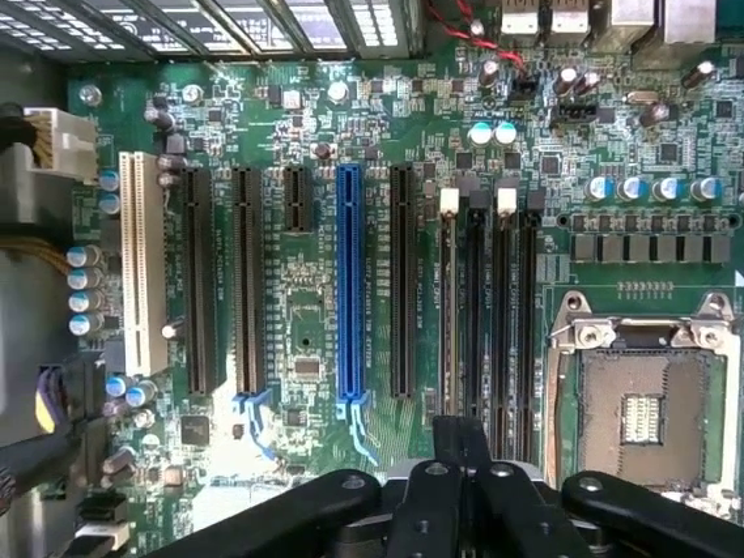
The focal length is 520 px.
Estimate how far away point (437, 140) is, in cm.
20.2
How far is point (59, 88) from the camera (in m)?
0.20
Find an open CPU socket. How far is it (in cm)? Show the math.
Pixel: (649, 412)
Endpoints: (544, 397), (738, 399)
Apparent span = sqrt((738 - 544)**2 + (399 - 397)**2) = 194 px
Physical span ~ 7.7 cm
Depth = focal length * physical span / apparent span = 520 * 7.7 / 194 = 20.6 cm
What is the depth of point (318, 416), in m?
0.21
